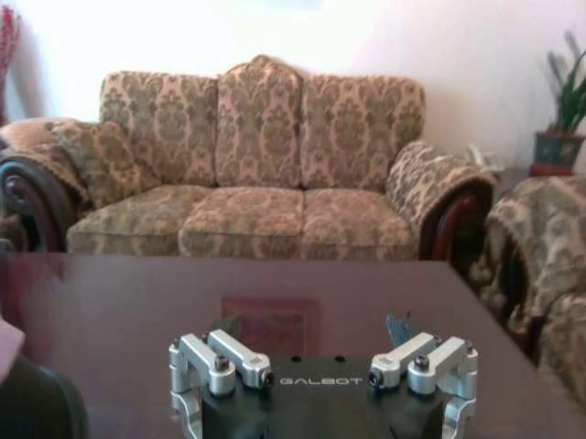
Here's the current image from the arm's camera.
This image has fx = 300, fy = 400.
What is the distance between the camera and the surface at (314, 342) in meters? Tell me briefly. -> Maybe 0.67 meters.
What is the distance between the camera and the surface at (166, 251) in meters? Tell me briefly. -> Maybe 1.37 meters.
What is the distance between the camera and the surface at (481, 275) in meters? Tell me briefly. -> Maybe 1.36 meters.
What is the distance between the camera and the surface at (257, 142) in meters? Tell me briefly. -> Maybe 1.85 meters.
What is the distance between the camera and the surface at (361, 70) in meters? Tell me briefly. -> Maybe 2.05 meters.
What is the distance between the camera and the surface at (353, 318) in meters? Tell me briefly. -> Maybe 0.74 meters.
